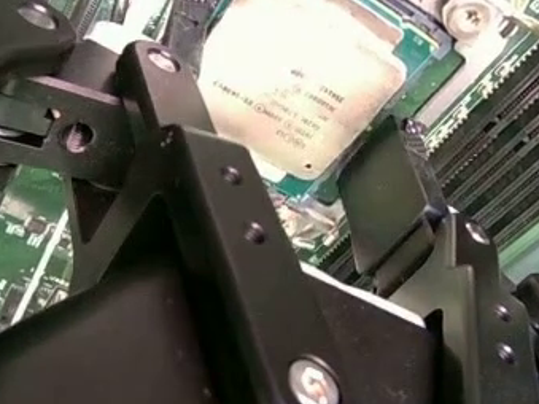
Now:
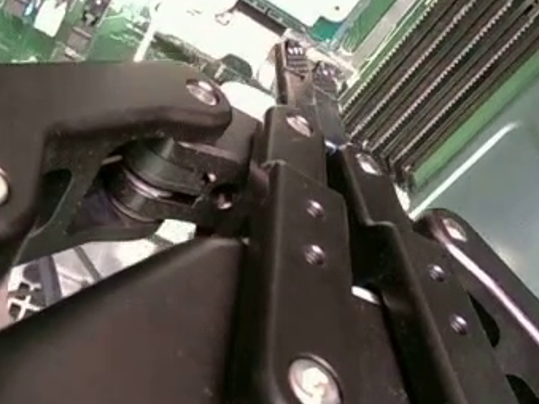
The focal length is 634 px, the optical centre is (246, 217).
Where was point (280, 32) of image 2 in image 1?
hidden
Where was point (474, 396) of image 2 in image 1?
on the gripper
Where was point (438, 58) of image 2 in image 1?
hidden
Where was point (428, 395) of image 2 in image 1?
on the gripper
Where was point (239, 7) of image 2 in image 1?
hidden
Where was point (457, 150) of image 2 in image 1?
hidden
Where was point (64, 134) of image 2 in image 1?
on the gripper
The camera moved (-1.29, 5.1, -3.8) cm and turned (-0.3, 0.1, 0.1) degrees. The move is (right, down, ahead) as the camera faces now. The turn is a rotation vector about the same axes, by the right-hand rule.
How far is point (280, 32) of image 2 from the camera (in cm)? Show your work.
In image 1: hidden, so can't triangulate
Depth by eye ≈ 20.2 cm
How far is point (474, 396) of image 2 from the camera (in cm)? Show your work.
In image 1: it moves with the camera, so can't triangulate
Depth by eye ≈ 8.0 cm
